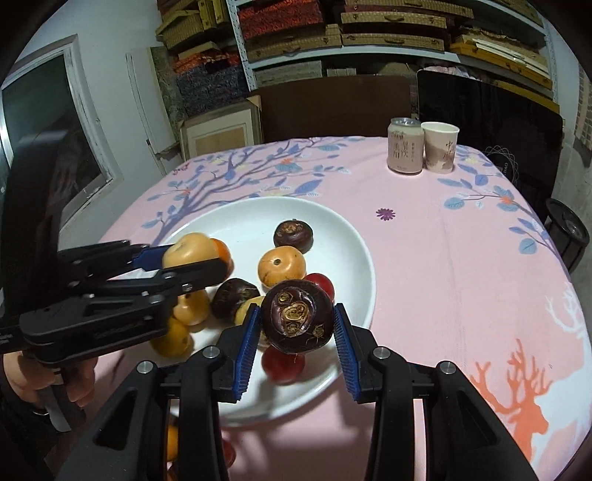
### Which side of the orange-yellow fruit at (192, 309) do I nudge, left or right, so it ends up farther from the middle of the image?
Right.

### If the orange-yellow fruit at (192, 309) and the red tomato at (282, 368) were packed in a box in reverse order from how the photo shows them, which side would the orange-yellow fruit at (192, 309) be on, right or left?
Right.

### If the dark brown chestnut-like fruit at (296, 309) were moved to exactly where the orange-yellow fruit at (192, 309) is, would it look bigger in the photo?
No.

